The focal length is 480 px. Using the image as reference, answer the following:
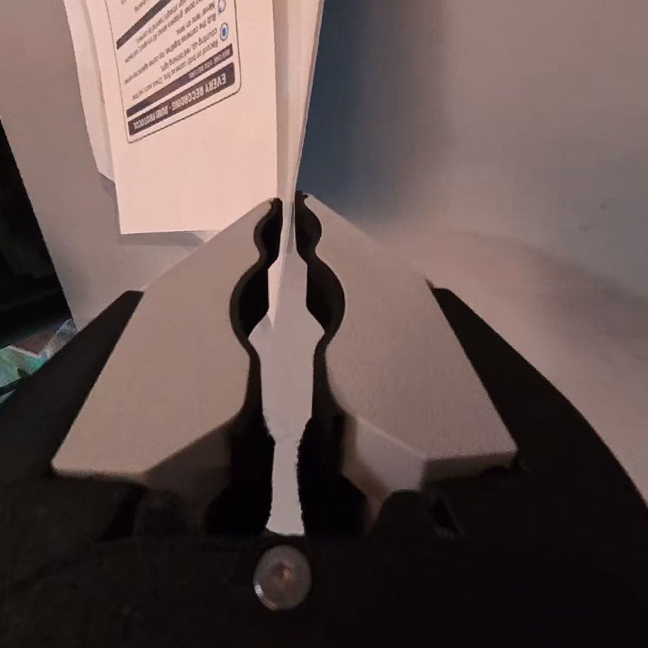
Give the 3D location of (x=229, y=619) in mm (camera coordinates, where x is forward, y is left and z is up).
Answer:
(52, 10, -28)

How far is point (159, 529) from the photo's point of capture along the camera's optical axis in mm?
60

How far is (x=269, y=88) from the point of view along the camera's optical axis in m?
0.168

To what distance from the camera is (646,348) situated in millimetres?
150

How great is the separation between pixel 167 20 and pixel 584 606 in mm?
248

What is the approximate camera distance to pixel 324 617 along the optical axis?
0.053m

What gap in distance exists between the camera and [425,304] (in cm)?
9.4

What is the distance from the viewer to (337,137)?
0.185m

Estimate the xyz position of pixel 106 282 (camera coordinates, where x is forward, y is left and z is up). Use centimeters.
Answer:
(41.0, 19.3, 4.0)

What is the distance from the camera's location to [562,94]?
0.425 ft

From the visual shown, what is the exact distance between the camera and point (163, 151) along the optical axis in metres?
0.234

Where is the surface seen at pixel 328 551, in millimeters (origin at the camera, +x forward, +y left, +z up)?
(57, 0, -24)

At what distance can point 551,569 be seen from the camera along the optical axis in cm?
6.1

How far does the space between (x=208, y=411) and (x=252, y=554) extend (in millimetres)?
23
